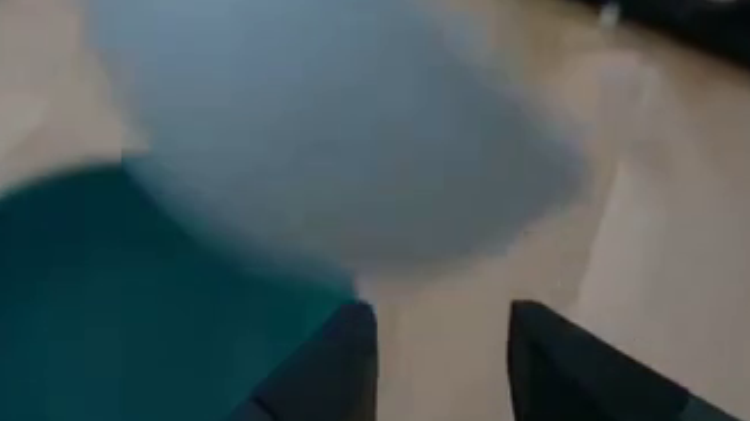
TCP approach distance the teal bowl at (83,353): 135 mm
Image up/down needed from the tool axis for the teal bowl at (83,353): Down
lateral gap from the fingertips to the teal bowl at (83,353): 118 mm left
